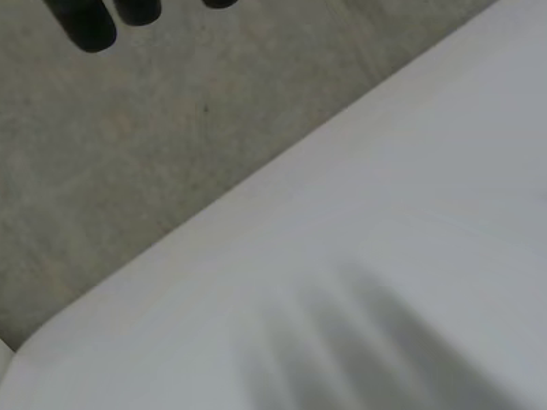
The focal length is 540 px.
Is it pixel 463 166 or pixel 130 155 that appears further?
pixel 130 155

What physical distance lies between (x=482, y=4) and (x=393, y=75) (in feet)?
0.527

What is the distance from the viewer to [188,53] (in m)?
0.635

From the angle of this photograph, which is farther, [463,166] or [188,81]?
[188,81]

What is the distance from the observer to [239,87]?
25.92 inches

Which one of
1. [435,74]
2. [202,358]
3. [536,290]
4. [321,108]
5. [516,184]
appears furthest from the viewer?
[321,108]

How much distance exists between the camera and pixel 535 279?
244 mm

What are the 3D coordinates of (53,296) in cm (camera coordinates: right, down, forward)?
(-26.7, 11.1, 67.4)

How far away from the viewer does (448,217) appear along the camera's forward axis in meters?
0.329

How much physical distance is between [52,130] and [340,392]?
49.7cm

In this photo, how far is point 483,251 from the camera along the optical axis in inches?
11.10

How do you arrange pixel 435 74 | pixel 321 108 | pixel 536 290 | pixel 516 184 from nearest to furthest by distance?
pixel 536 290
pixel 516 184
pixel 435 74
pixel 321 108

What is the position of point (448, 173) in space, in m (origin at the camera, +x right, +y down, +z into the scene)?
(0.125, -0.023, 0.376)

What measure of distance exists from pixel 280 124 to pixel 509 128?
13.71 inches

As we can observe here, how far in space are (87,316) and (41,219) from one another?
13.9 centimetres

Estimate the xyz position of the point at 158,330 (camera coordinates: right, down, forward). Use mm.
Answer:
(-93, 102, 448)

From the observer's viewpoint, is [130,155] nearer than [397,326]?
No

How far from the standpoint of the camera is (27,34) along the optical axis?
595 millimetres

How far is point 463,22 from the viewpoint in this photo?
697 millimetres

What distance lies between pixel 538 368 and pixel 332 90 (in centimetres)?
52.4

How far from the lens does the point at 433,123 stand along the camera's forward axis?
47.0 centimetres

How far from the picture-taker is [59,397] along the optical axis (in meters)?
0.458

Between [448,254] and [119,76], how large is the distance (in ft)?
1.523
